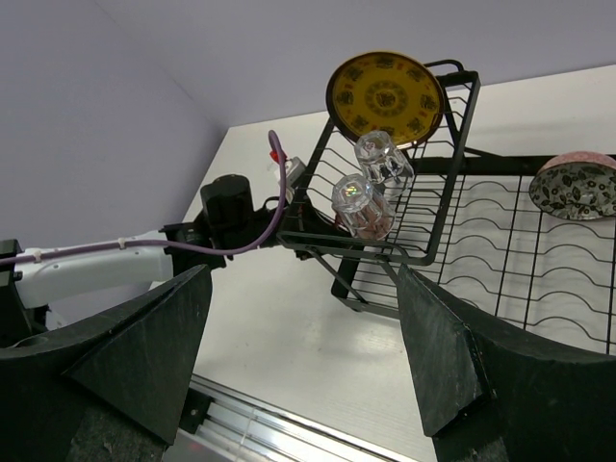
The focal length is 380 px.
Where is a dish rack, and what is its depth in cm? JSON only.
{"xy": [469, 228], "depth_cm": 61.3}
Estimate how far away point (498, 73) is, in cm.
74.3
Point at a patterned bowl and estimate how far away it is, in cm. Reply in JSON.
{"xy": [574, 187], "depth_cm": 55.4}
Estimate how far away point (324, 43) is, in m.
0.81
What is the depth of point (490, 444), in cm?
7.2
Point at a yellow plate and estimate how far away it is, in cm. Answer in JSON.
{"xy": [381, 90], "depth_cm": 48.0}
